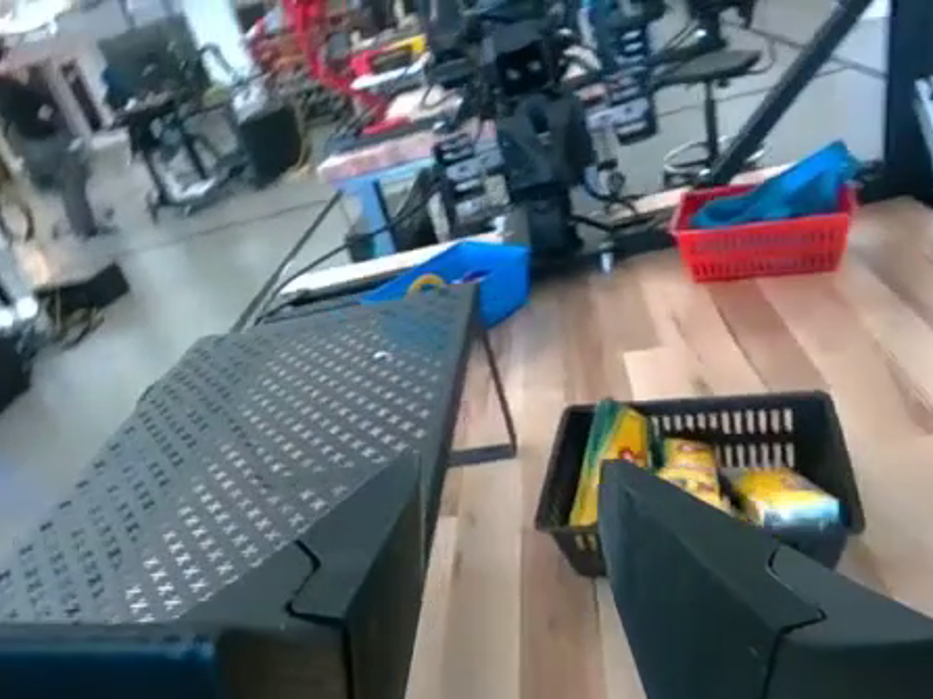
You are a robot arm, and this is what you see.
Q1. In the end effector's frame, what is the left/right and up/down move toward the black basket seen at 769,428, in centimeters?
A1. Right by 17.8 centimeters and down by 10.8 centimeters

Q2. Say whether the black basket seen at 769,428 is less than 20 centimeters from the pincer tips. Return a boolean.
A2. False

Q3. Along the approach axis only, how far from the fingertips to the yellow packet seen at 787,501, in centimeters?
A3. 18.9 centimeters

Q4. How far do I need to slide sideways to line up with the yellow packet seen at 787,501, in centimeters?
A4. Right by 15.2 centimeters

